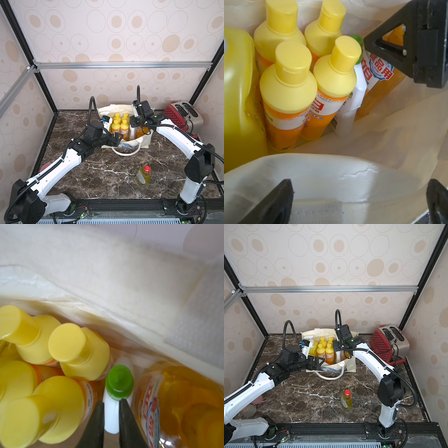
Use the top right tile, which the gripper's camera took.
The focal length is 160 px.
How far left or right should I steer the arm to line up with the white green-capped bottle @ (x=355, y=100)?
Left by 0.6 centimeters

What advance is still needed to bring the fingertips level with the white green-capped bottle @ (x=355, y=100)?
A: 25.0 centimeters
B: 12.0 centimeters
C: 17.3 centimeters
C: 17.3 centimeters

